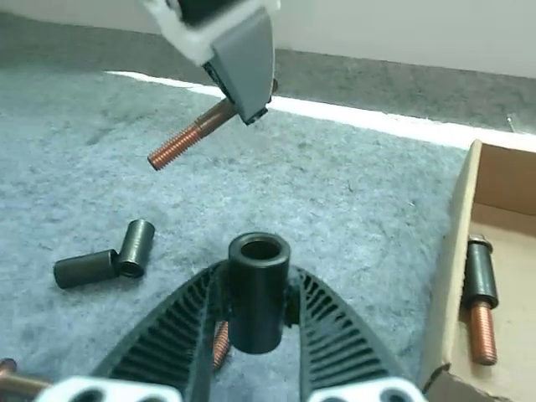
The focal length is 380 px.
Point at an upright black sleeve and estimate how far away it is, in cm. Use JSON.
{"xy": [257, 290], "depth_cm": 11.2}
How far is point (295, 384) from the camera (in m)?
0.19
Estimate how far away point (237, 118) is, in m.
0.36
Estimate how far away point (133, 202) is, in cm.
28.5
